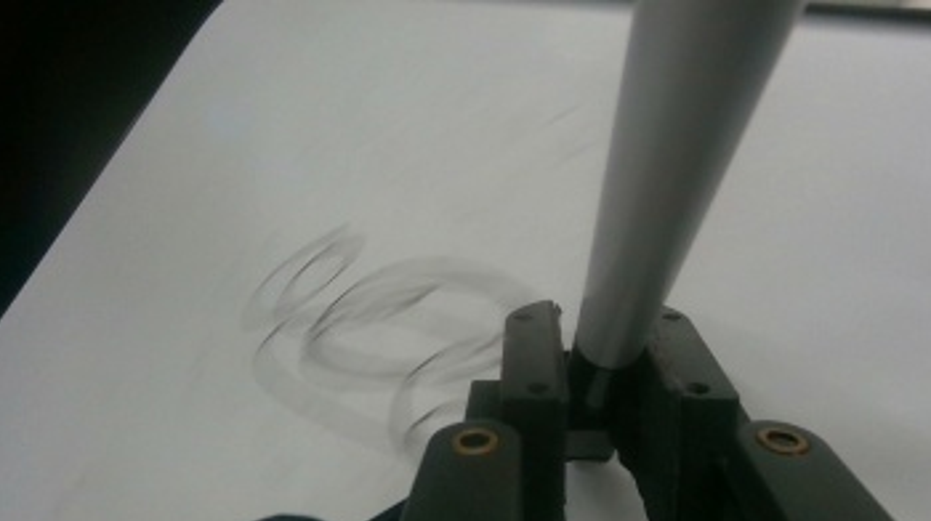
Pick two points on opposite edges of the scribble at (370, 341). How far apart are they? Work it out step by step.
Real span: about 4.9 cm
Opposite edges: (328, 426), (411, 259)
Span in pixels = sqrt((411 - 328)^2 + (426 - 259)^2) = 186 px
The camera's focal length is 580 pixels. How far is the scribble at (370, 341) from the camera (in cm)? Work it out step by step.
Distance = focal length * real span / span in pixels = 580 * 4.9 / 186 = 15.3 cm
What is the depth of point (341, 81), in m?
0.204
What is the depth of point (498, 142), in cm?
16.1
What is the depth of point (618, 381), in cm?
9.1
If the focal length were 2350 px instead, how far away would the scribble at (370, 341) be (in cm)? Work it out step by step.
Distance = focal length * real span / span in pixels = 2350 * 4.9 / 186 = 61.9 cm
